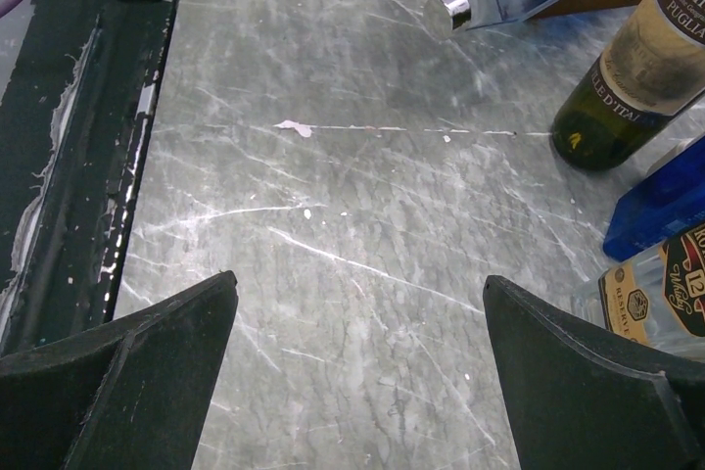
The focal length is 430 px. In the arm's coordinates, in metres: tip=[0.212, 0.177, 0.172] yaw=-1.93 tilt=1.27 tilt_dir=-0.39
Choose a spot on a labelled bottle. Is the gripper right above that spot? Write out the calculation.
Labelled bottle: at (687, 299)
Going straight down, the gripper lands at: (344, 350)
Error right in the image ≈ 0.174 m
Error up in the image ≈ 0.013 m
Image right, in the arm's axes = (cos(yaw), sin(yaw)) = (cos(-1.93), sin(-1.93)) = (-0.352, -0.936)
Image up, in the arm's axes = (-sin(yaw), cos(yaw)) = (0.936, -0.352)
Move = error right × image right + error up × image up = 0.174 × (-0.352, -0.936) + 0.013 × (0.936, -0.352) = (-0.049, -0.167) m
Goal = tip + move = (0.212, 0.177) + (-0.049, -0.167) = (0.163, 0.010) m
Length of the move = √((-0.049)² + (-0.167)²) = 0.174 m
Lined up (within 0.02 m)? 0.174 ≥ 0.02, so no
